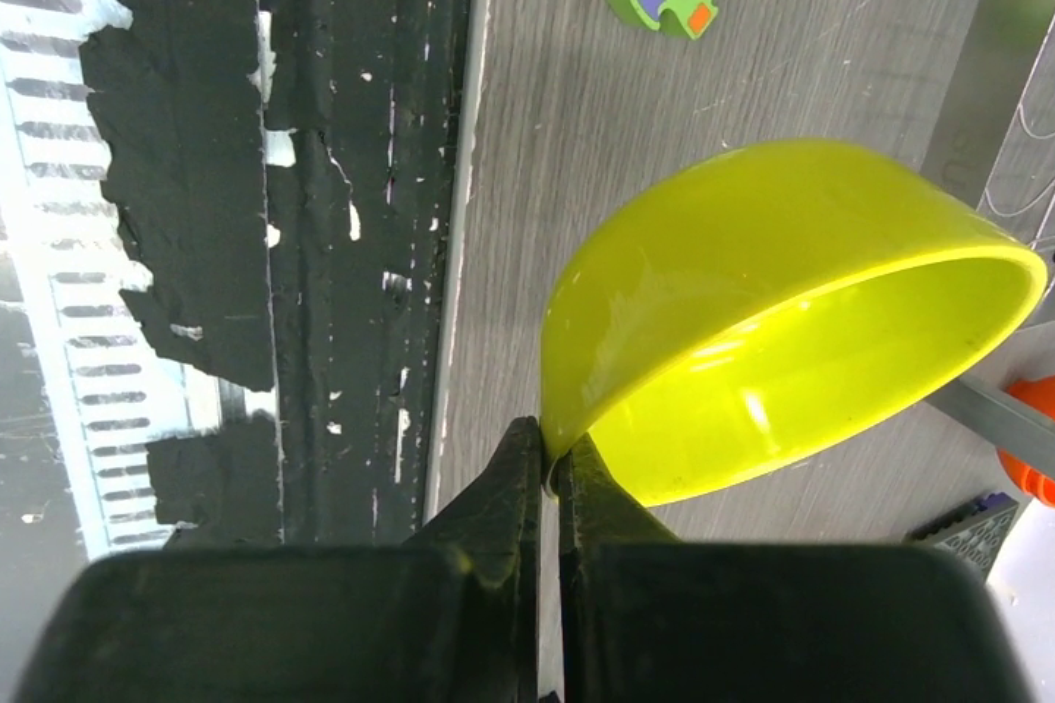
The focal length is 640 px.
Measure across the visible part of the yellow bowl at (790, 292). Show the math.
True size ≈ 8.5 cm
Edges: (540, 409), (969, 209)
Size in pixels = √((969 − 540)² + (409 − 209)²) = 473 px
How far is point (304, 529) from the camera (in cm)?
27.8
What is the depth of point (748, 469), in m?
0.187
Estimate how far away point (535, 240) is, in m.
0.261
